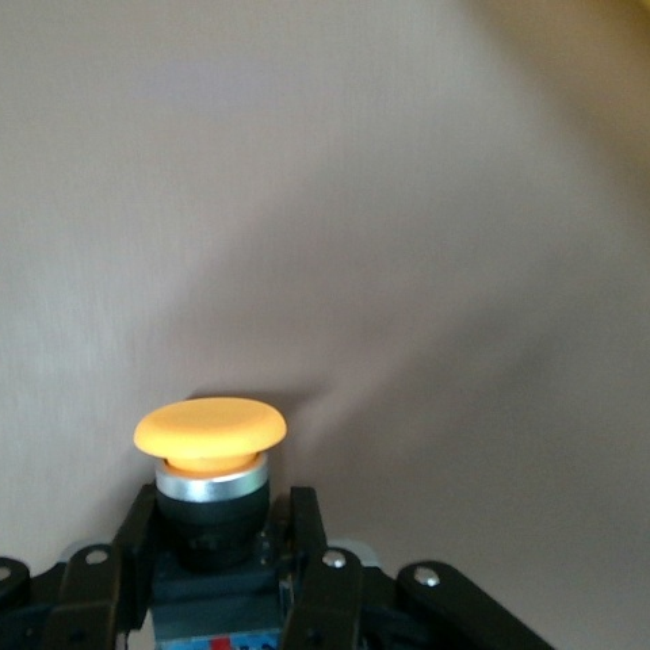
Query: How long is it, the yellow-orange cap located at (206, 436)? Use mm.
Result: 36 millimetres
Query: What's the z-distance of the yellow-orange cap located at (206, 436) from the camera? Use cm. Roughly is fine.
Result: 12 centimetres
